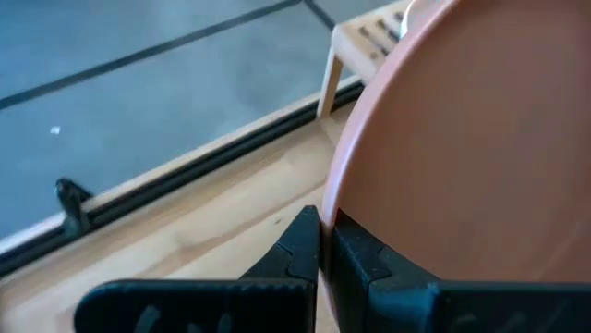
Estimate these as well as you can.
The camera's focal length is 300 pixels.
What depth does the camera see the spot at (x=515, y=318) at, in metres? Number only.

0.037

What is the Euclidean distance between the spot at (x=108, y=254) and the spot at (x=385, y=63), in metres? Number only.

0.389

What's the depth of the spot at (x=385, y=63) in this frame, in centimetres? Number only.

8.9

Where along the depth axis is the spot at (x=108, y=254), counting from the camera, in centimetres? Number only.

35.4

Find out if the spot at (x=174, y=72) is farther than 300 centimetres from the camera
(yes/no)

No.

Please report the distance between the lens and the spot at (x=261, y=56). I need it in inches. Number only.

66.4

